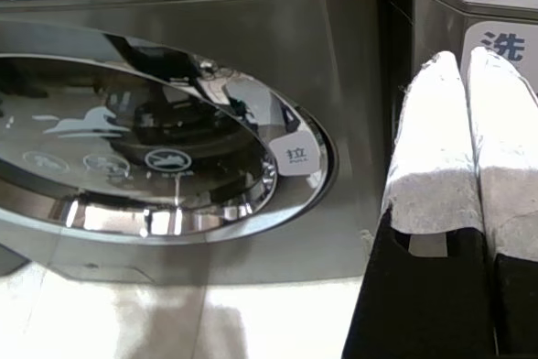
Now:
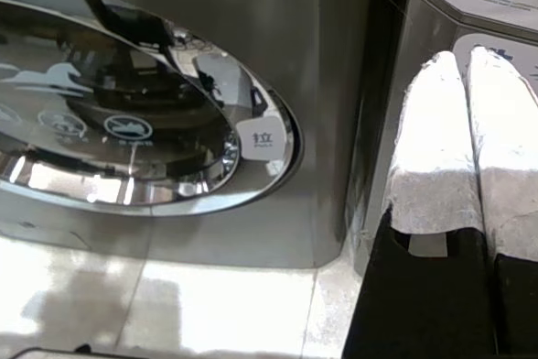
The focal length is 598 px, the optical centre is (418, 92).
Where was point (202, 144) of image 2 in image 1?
[240, 167]
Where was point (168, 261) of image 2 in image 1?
[227, 285]
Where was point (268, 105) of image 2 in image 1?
[300, 121]
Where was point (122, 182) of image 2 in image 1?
[170, 214]
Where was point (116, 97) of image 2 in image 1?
[155, 133]
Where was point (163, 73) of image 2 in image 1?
[196, 104]
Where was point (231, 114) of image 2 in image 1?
[266, 135]
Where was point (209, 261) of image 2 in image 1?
[267, 280]
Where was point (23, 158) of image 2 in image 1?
[76, 203]
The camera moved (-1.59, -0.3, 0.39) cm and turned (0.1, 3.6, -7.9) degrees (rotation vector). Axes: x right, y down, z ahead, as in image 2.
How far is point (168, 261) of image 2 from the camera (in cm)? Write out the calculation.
In image 1: (227, 285)
Lens distortion: small
With the camera's turn undone = (227, 285) rotated by (-0.1, -3.6, 7.9) degrees = (159, 259)
Disparity in x = 159 - 168 = -9 px, too small to triangulate
Depth by eye ≈ 113.3 cm
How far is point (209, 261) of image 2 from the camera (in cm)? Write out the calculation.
In image 1: (267, 280)
Lens distortion: small
With the camera's turn undone = (267, 280) rotated by (-0.1, -3.6, 7.9) degrees = (201, 259)
Disparity in x = 201 - 209 = -8 px, too small to triangulate
Depth by eye ≈ 112.0 cm
